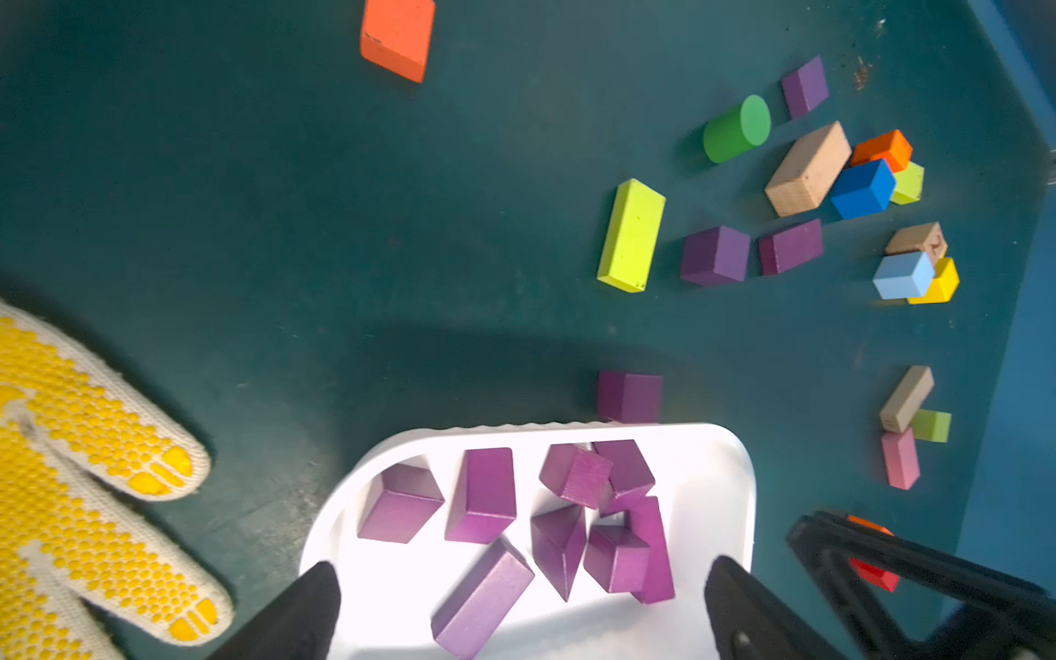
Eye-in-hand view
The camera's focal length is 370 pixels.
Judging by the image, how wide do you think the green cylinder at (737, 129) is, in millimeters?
28 mm, roughly.
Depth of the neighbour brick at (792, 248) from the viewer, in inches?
Roughly 12 in.
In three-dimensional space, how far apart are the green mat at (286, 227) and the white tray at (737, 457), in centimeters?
Just about 27 cm.
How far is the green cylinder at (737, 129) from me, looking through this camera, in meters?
Around 0.24 m.
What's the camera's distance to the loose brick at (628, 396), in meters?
About 0.23 m from the camera.
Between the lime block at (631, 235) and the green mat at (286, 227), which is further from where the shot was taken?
The lime block is the more distant one.
